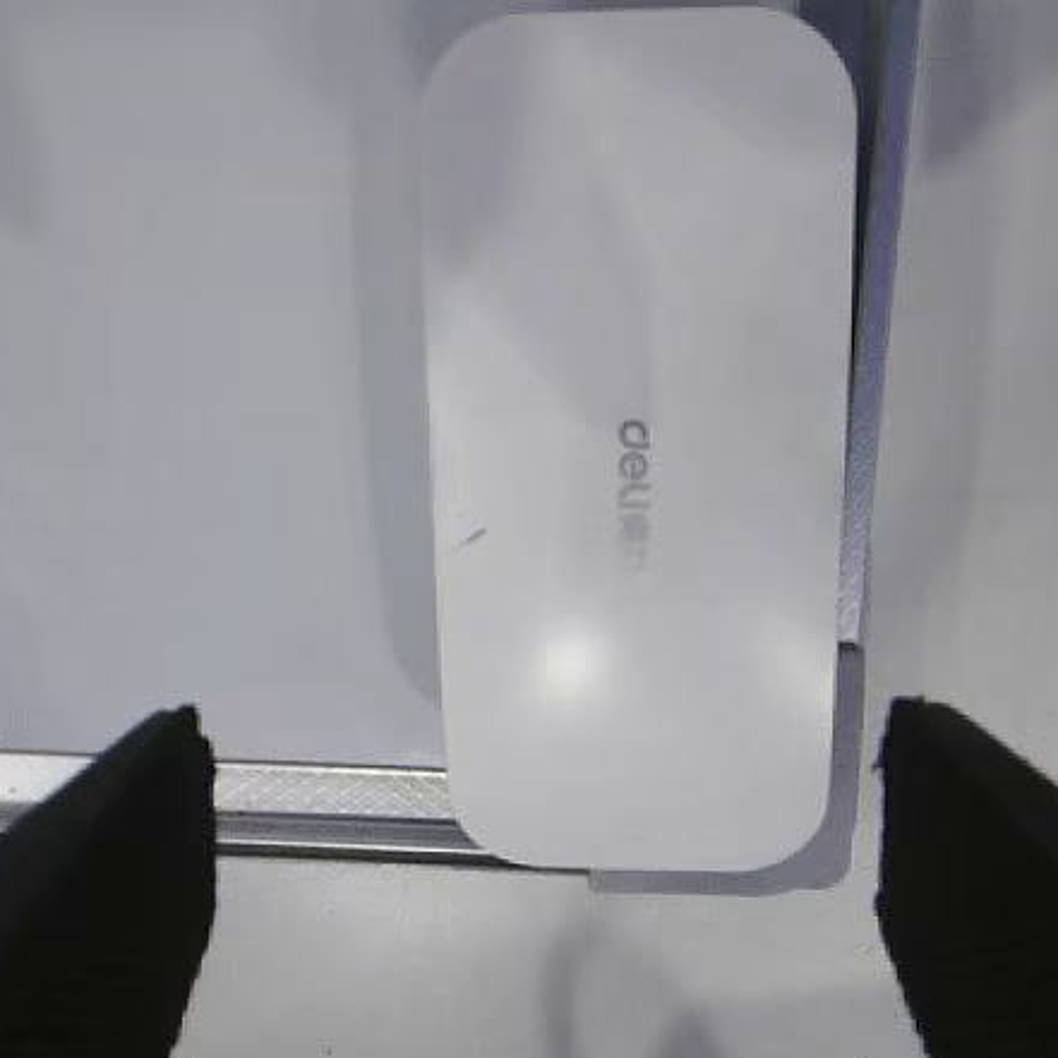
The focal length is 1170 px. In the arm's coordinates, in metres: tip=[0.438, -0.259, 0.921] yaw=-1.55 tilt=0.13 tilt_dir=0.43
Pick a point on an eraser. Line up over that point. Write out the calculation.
Eraser: at (641, 430)
Going straight down, the gripper lands at: (553, 571)
Error right in the image ≈ 0.013 m
Error up in the image ≈ 0.021 m
Image right, in the arm's axes = (cos(yaw), sin(yaw)) = (cos(-1.55), sin(-1.55)) = (0.021, -1.000)
Image up, in the arm's axes = (-sin(yaw), cos(yaw)) = (1.000, 0.021)
Move = error right × image right + error up × image up = 0.013 × (0.021, -1.000) + 0.021 × (1.000, 0.021) = (0.021, -0.013) m
Target = tip + move = (0.438, -0.259) + (0.021, -0.013) = (0.459, -0.272) m
Length of the move = √(0.021² + (-0.013)²) = 0.025 m
Lined up to begin with (within 0.02 m)? 0.025 ≥ 0.02, so no
